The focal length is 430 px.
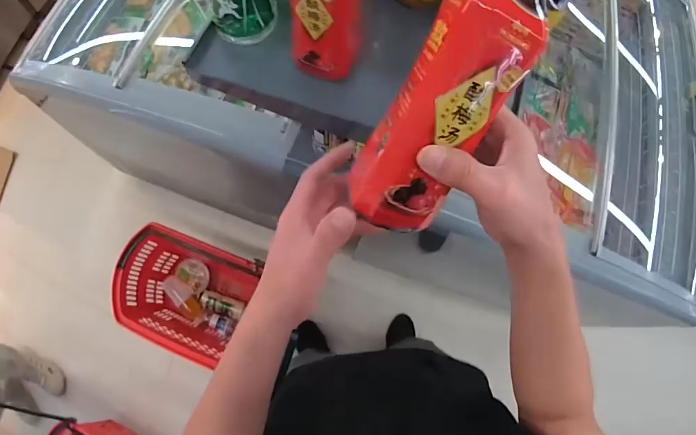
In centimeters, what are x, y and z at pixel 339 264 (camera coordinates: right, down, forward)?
(-3.0, 15.9, 143.6)

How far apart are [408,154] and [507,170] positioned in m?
0.065

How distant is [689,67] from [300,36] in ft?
3.936

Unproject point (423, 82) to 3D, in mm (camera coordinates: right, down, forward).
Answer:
(46, -83, 249)

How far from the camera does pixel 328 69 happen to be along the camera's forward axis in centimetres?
38.8

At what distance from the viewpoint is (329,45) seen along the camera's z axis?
0.358m

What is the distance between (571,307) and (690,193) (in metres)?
0.842

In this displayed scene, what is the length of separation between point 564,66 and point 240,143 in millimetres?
1344

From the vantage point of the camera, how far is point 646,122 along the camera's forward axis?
107.8cm

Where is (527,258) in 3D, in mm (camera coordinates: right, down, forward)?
(132, 31, 294)

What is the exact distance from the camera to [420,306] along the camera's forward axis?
141.1 centimetres

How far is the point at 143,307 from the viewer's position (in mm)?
1198

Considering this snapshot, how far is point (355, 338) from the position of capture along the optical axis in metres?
1.369

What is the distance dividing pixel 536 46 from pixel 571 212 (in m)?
1.111

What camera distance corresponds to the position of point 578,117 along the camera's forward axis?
138.8cm

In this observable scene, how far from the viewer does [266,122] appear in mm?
683

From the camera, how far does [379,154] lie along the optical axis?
275mm
